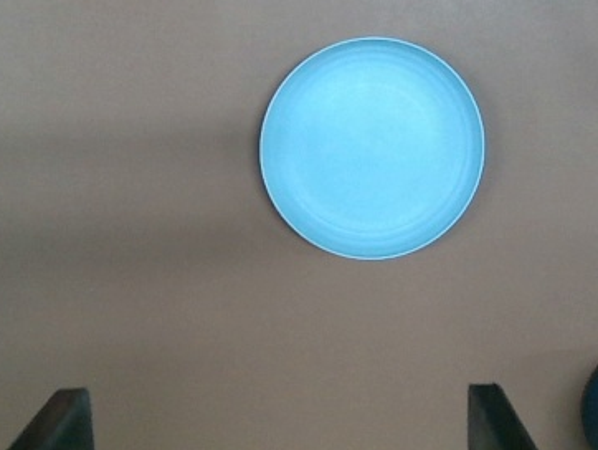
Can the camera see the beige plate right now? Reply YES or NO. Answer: NO
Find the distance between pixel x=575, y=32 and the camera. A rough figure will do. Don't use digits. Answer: five hundred fifty-four millimetres
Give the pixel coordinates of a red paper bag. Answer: not found
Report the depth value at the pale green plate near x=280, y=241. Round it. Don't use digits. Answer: pale green plate not visible
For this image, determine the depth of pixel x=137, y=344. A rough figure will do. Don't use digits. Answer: six hundred forty-one millimetres
